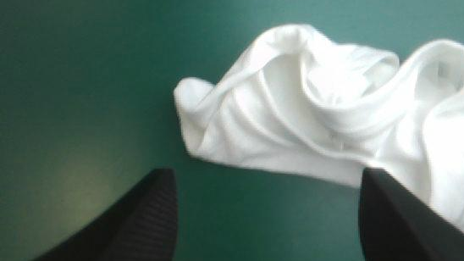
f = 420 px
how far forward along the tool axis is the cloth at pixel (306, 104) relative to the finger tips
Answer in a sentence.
Along the gripper's pointing direction, the cloth at pixel (306, 104) lies ahead of the fingertips by 0.139 m.
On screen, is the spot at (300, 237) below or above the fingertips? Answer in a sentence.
In the image, the spot at (300, 237) is below the fingertips.
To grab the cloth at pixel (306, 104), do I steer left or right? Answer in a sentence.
The lateral correction needed for the cloth at pixel (306, 104) is to the right.
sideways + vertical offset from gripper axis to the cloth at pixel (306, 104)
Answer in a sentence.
In gripper coordinates, pointing the fingers straight at the cloth at pixel (306, 104) calls for a shift of 0.024 m to the right and 0.031 m down.
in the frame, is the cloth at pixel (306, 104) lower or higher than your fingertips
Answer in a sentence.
The cloth at pixel (306, 104) is higher in the frame.
